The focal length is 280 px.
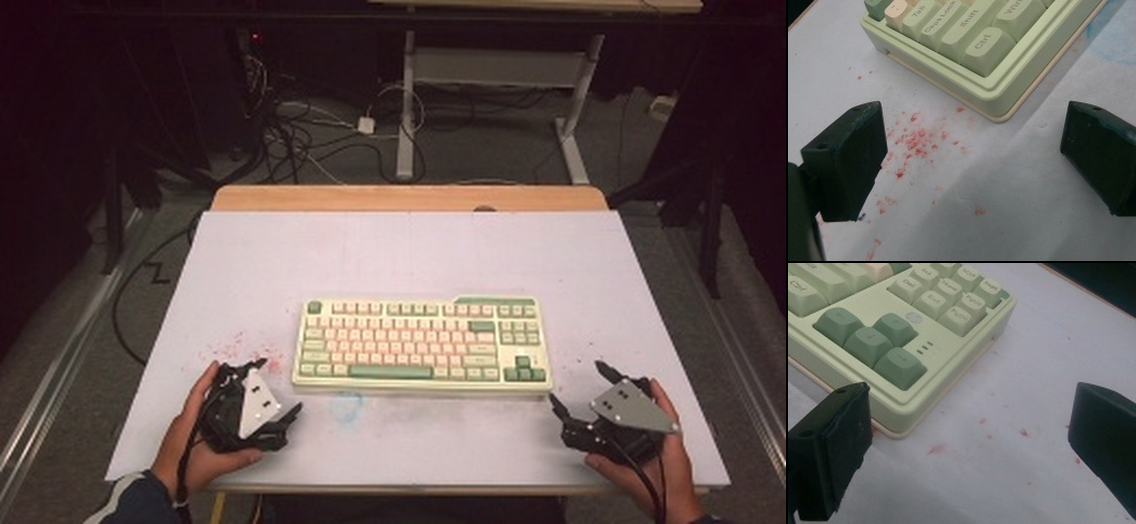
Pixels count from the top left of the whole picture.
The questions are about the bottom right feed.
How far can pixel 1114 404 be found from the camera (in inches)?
3.30

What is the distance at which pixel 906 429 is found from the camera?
0.131m

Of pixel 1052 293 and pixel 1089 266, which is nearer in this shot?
pixel 1052 293

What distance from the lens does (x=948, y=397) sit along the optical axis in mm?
166

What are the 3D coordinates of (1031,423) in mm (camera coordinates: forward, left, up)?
(180, -44, -19)

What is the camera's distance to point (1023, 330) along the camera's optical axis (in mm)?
260

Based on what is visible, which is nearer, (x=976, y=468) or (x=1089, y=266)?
(x=976, y=468)

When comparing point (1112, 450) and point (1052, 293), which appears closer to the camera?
point (1112, 450)

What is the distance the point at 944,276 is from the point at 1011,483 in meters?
0.146

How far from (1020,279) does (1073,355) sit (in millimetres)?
135

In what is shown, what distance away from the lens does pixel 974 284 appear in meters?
0.197

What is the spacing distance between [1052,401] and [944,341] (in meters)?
0.094

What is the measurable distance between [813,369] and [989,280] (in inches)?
5.30

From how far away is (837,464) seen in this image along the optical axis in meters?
0.068

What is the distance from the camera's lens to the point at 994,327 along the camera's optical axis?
0.639ft

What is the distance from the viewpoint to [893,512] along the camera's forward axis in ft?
0.369

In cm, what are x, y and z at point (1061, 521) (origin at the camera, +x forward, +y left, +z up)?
(14.1, -4.9, -6.4)

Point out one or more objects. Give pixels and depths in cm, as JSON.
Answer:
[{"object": "arrow keys", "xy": [870, 344], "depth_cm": 12.8}]
